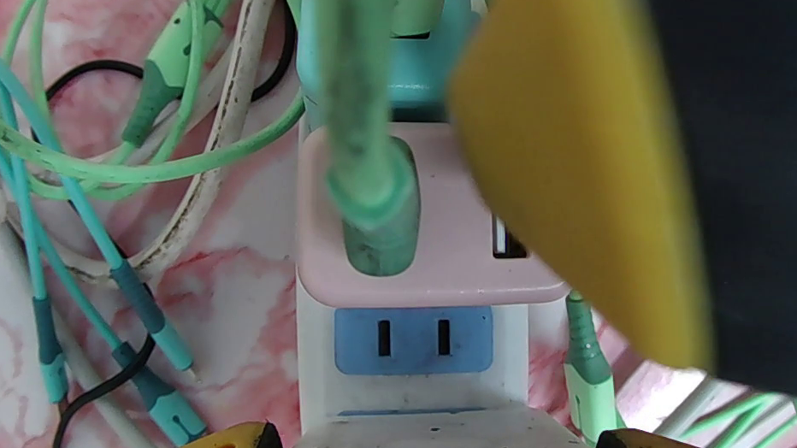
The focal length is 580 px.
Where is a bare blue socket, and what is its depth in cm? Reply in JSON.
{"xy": [415, 342], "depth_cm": 10.1}
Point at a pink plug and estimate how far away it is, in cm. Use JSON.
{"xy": [440, 239], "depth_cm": 7.6}
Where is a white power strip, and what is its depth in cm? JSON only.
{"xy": [423, 393], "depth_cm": 10.2}
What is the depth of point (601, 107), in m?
0.04
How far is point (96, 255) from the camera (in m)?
0.14
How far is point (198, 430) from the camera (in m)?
0.13
